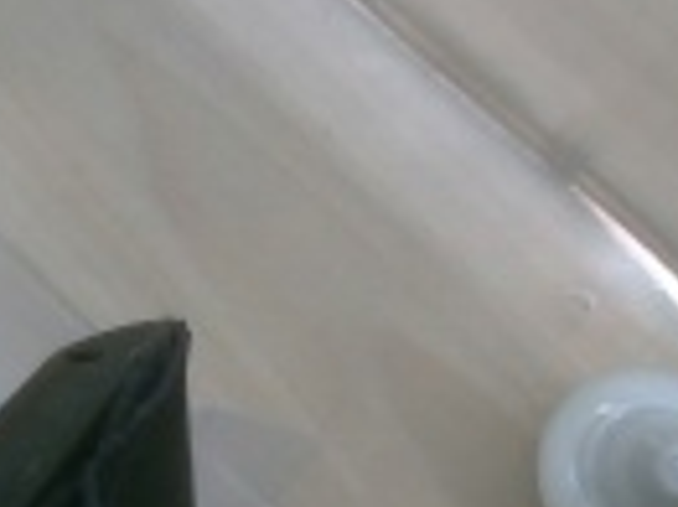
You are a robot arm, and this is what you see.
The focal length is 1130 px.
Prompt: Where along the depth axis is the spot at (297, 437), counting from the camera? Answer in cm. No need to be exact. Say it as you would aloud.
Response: Twenty-two centimetres

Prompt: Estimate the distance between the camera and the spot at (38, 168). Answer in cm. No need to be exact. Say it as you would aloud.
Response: Twenty-four centimetres

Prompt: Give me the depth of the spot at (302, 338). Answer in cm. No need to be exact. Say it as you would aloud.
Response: Twenty-three centimetres

